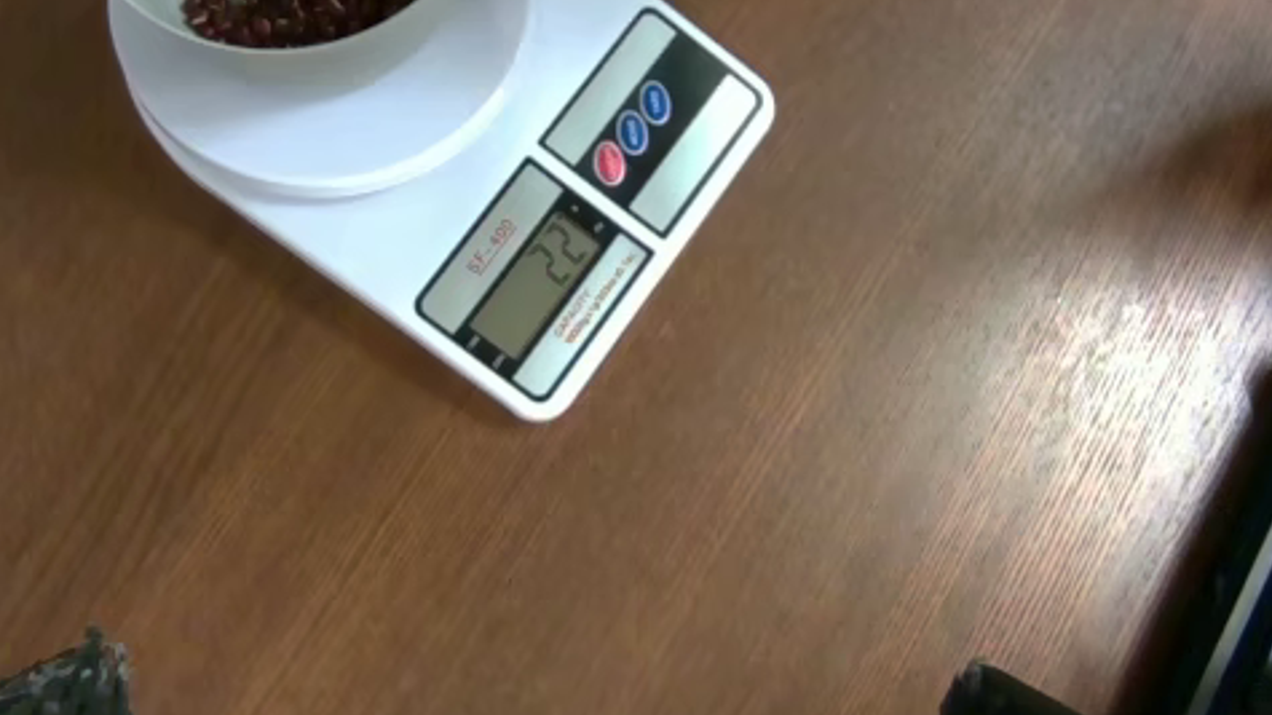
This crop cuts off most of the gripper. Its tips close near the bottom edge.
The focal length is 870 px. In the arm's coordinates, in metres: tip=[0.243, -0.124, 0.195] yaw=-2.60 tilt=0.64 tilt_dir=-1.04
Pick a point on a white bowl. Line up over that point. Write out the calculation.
White bowl: at (376, 49)
Where the gripper would land: (536, 610)
Offset right in the picture ≈ -0.049 m
Offset up in the picture ≈ 0.161 m
Picture right, in the arm's axes = (cos(yaw), sin(yaw)) = (cos(-2.60), sin(-2.60)) = (-0.857, -0.516)
Picture up, in the arm's axes = (-sin(yaw), cos(yaw)) = (0.516, -0.857)
Move = offset right × picture right + offset up × picture up = -0.049 × (-0.857, -0.516) + 0.161 × (0.516, -0.857) = (0.125, -0.113) m
New position = tip + move = (0.243, -0.124) + (0.125, -0.113) = (0.368, -0.237) m
Length of the move = √(0.125² + (-0.113)²) = 0.169 m
Lined up already (within 0.02 m)? 0.169 ≥ 0.02, so no
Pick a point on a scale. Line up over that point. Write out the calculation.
Scale: at (496, 186)
Where the gripper would land: (536, 610)
Offset right in the picture ≈ -0.015 m
Offset up in the picture ≈ 0.143 m
Picture right, in the arm's axes = (cos(yaw), sin(yaw)) = (cos(-2.60), sin(-2.60)) = (-0.857, -0.516)
Picture up, in the arm's axes = (-sin(yaw), cos(yaw)) = (0.516, -0.857)
Move = offset right × picture right + offset up × picture up = -0.015 × (-0.857, -0.516) + 0.143 × (0.516, -0.857) = (0.087, -0.115) m
New position = tip + move = (0.243, -0.124) + (0.087, -0.115) = (0.330, -0.239) m
Length of the move = √(0.087² + (-0.115)²) = 0.144 m
Lined up already (within 0.02 m)? 0.144 ≥ 0.02, so no
